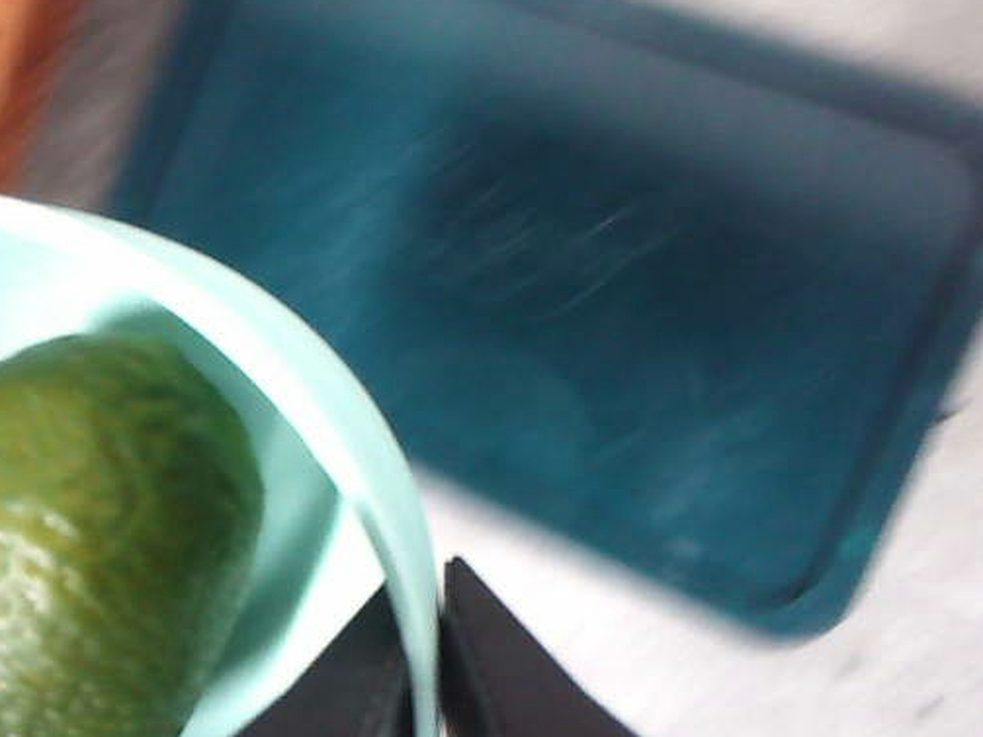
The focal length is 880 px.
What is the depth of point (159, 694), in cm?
11.8
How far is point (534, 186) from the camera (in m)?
0.27
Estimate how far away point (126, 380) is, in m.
0.12
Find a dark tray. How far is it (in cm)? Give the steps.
Pixel: (653, 270)
Edge pixels: (163, 77), (941, 398)
Span in the image = √((941 - 163)² + (398 - 77)²) = 842 px
Real span ≈ 26.1 cm
Distance = focal length × real span / span in the image = 880 × 26.1 / 842 = 27.3 cm
